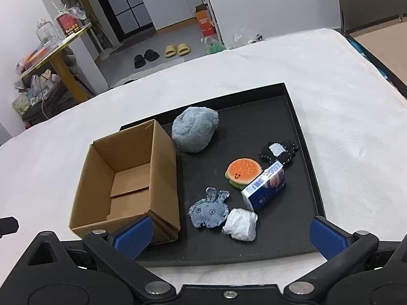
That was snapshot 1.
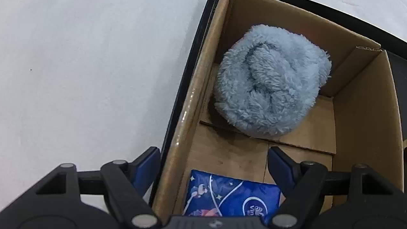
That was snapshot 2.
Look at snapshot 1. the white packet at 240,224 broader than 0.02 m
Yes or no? yes
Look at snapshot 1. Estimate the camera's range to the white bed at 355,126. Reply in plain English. The image puts the white bed at 355,126 at a depth of 0.398 m.
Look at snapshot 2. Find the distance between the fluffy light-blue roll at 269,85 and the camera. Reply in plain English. The fluffy light-blue roll at 269,85 is at a depth of 0.150 m.
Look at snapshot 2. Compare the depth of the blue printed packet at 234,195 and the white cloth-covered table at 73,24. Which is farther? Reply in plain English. Between the blue printed packet at 234,195 and the white cloth-covered table at 73,24, the greater distance from the camera belongs to the white cloth-covered table.
